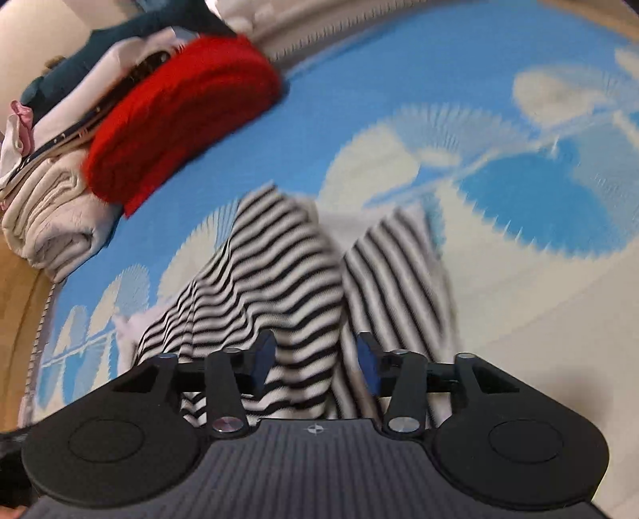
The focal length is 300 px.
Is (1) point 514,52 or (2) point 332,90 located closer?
(1) point 514,52

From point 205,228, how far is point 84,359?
16.85 inches

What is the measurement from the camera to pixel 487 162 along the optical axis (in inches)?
10.65

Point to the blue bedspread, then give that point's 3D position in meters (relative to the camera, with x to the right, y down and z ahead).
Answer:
[399, 92], at (0.134, -0.294, 0.414)

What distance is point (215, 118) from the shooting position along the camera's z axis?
0.62 metres

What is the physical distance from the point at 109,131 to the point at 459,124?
2.508 ft

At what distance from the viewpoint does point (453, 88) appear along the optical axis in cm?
35.9

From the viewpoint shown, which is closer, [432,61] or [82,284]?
[432,61]

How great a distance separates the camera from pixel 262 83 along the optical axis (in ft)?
1.95

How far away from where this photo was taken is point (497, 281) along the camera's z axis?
21.2 cm

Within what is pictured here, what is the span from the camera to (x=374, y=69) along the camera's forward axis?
49.9cm

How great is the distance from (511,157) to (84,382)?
0.81 m

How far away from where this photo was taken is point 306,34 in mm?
853

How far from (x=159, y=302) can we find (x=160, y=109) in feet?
1.48

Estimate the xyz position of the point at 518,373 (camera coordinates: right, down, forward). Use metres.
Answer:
(0.143, 0.073, 0.169)

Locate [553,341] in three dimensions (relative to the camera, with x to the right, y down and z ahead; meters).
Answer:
(0.173, 0.051, 0.165)

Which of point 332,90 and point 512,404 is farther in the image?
point 332,90

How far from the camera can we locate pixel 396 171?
328 mm
